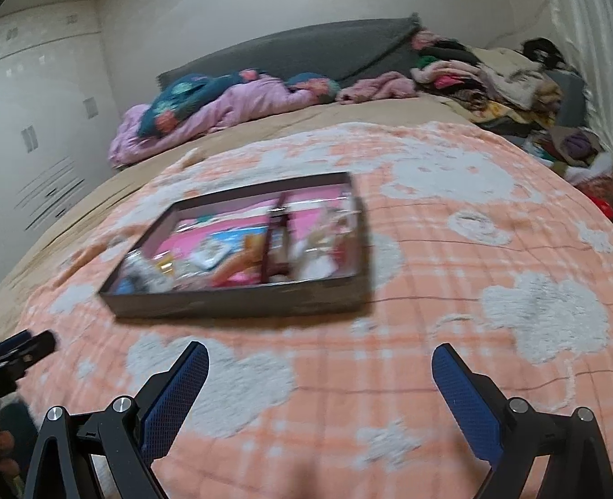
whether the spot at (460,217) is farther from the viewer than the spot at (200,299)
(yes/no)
yes
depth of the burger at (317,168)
not visible
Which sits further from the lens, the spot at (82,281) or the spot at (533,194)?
the spot at (82,281)
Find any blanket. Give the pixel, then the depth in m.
(413,334), 0.192 m
